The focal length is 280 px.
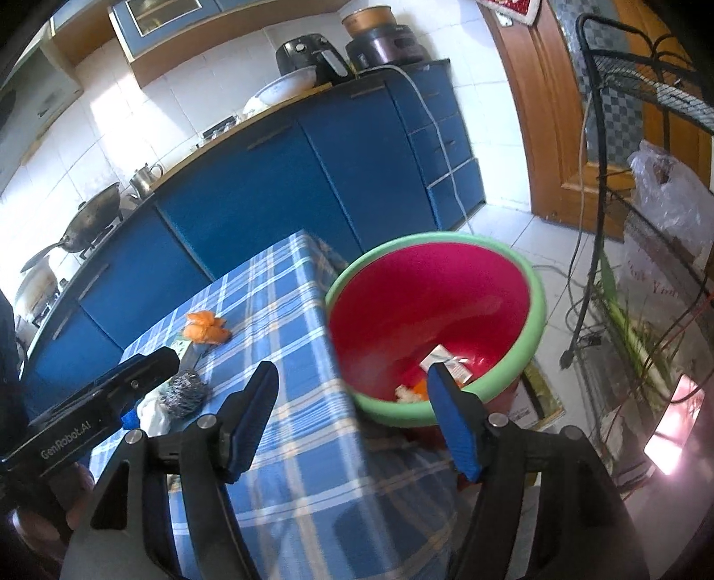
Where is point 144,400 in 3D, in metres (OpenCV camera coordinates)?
(-0.262, 0.132, 0.249)

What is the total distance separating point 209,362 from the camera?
30.8cm

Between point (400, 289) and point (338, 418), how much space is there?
241 mm

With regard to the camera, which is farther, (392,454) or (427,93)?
(427,93)

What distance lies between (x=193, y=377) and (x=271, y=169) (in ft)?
2.063

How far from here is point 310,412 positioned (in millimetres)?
200

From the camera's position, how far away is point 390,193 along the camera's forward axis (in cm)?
95.4

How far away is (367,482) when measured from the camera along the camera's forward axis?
14.3 cm

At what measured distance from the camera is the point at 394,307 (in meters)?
0.403

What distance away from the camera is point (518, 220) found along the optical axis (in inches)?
42.54

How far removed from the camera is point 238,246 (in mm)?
725

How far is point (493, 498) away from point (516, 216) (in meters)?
1.371

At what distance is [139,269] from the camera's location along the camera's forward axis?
22.77 inches

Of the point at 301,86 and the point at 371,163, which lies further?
the point at 371,163

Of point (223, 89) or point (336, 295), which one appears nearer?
point (336, 295)

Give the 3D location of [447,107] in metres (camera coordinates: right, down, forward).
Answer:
(0.408, -0.820, 0.937)

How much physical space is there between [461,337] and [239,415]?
42.8cm

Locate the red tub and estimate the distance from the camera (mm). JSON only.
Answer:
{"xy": [533, 330], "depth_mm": 181}
